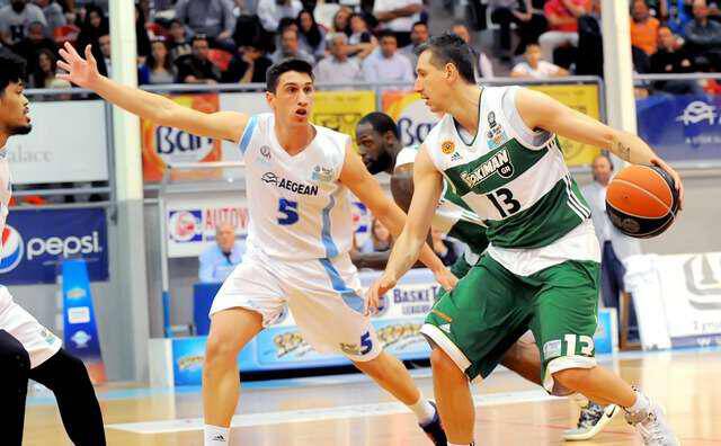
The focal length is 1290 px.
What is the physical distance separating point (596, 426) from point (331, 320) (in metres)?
1.86

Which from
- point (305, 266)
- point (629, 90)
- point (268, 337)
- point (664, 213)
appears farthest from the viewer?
point (629, 90)

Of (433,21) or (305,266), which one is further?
(433,21)

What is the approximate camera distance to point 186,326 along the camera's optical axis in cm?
1475

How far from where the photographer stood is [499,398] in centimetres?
1039

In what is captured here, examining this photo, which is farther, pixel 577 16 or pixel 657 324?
pixel 577 16

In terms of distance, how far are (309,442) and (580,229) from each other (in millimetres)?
2706

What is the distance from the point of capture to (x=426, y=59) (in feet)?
20.0

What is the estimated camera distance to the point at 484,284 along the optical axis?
607 centimetres

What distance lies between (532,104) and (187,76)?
10.3 metres

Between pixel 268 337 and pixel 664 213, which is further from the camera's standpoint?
pixel 268 337

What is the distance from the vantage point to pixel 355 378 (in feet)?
42.4

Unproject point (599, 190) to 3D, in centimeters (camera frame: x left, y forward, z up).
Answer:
(-286, 1547, 38)

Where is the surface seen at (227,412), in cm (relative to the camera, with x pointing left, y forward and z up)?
(65, 632, -93)

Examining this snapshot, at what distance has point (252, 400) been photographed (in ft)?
37.1

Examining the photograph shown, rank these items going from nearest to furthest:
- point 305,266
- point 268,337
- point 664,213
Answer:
point 664,213
point 305,266
point 268,337

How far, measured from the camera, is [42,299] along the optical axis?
47.5 ft

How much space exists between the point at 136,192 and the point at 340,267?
8231 millimetres

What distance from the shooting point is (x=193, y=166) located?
1446 centimetres

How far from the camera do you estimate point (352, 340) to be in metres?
6.85

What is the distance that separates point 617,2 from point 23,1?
24.6ft

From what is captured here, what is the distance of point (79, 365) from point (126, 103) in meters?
1.31

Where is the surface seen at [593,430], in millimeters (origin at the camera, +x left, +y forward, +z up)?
(-1372, 7625, -1226)
